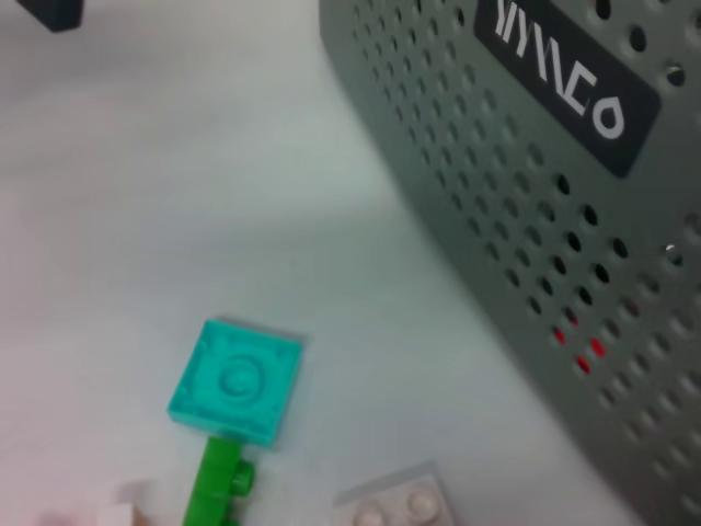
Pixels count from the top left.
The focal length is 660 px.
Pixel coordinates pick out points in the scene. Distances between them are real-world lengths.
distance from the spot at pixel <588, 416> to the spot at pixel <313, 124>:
15.4 cm
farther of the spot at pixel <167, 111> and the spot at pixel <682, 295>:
the spot at pixel <167, 111>
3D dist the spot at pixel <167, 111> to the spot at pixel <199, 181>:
4.0 cm
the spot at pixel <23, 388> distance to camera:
20.2 cm
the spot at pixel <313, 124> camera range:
27.0 cm
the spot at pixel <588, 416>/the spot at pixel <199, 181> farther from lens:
the spot at pixel <199, 181>
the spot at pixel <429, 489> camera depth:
18.7 cm
